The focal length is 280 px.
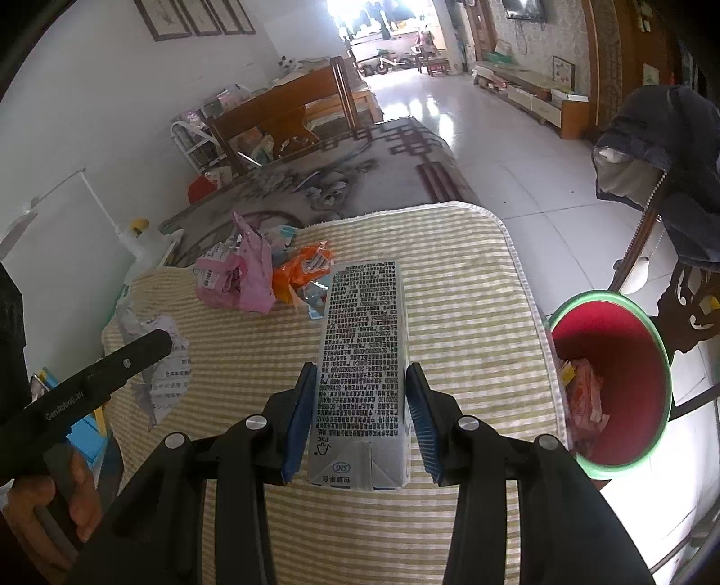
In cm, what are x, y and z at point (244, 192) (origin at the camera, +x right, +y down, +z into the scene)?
(-29.3, -27.8, 61.2)

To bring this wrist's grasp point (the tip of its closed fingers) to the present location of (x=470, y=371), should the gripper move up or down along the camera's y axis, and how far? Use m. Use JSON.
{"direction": "down", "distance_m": 0.024}

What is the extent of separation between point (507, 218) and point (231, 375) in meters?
1.448

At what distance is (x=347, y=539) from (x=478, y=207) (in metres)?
0.401

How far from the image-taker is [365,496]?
193 millimetres

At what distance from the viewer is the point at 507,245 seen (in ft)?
0.935

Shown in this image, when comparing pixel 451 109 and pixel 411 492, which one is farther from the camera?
pixel 451 109

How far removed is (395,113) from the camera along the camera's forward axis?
8.355 ft

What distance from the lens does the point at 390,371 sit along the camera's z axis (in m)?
0.111

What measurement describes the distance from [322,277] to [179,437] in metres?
0.233

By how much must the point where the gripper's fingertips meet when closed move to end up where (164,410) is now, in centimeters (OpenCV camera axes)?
(-13.1, 3.5, 1.0)

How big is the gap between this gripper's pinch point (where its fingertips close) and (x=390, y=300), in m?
0.040

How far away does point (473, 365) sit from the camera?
9.04 inches

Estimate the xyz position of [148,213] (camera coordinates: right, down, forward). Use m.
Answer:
(-0.770, -0.324, 0.745)

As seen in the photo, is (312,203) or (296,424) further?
(312,203)

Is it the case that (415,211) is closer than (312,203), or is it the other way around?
(415,211)

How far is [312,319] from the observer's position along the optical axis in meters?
0.315

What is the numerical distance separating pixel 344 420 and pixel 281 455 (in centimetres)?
3.8

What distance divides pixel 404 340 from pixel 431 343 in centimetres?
14.7

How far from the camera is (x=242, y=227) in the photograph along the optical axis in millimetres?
318

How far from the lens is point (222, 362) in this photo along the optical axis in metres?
0.324

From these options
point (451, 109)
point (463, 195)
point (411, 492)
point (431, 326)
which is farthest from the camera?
point (451, 109)

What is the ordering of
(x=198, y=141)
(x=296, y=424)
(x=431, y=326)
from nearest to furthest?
(x=296, y=424) < (x=431, y=326) < (x=198, y=141)

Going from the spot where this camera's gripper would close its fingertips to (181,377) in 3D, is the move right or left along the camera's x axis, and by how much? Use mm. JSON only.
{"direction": "left", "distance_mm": 122}

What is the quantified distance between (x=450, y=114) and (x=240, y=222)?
284.4 centimetres

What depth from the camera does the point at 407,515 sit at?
0.174 m

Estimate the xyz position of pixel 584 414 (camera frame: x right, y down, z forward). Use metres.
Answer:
(0.352, 0.174, 0.301)
